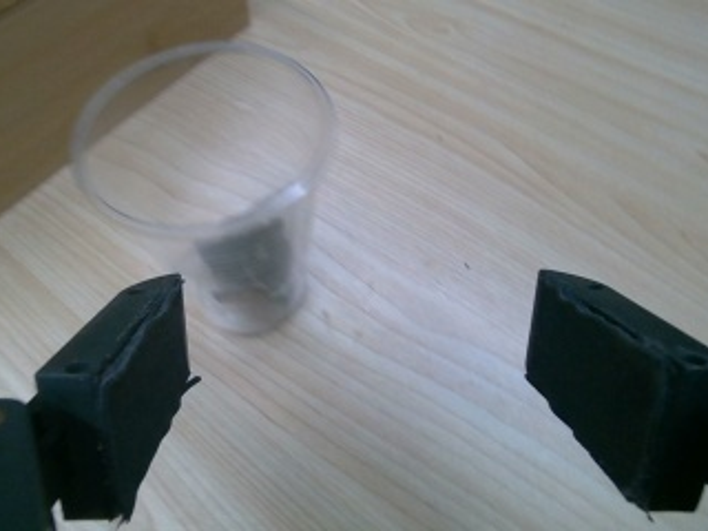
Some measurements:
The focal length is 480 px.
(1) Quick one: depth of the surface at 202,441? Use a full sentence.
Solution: Along the camera's viewing axis, the surface at 202,441 is 177 millimetres out.
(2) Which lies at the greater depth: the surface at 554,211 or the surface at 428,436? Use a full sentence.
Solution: Between the surface at 554,211 and the surface at 428,436, the greater distance from the camera belongs to the surface at 554,211.
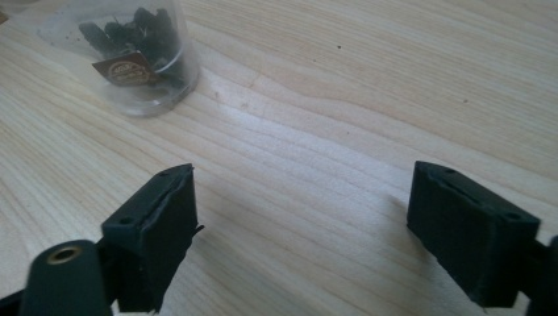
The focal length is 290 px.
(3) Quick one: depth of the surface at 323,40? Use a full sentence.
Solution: Along the camera's viewing axis, the surface at 323,40 is 152 millimetres out.
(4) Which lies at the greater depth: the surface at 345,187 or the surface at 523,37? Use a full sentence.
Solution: Between the surface at 345,187 and the surface at 523,37, the greater distance from the camera belongs to the surface at 523,37.
